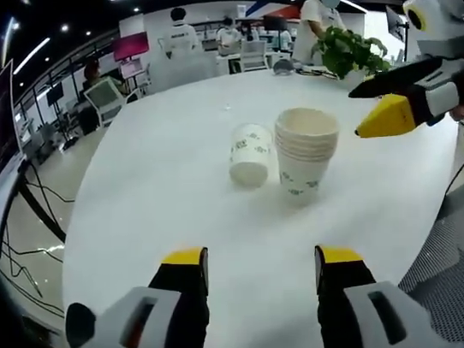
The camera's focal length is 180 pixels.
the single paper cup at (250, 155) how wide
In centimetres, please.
5.9 centimetres
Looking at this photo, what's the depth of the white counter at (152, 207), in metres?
0.249 metres
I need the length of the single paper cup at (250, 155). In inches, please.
4.0 inches
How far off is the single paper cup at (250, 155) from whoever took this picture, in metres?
0.251 metres
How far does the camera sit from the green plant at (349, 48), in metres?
0.587 metres
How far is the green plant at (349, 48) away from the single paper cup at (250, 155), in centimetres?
71.4 centimetres
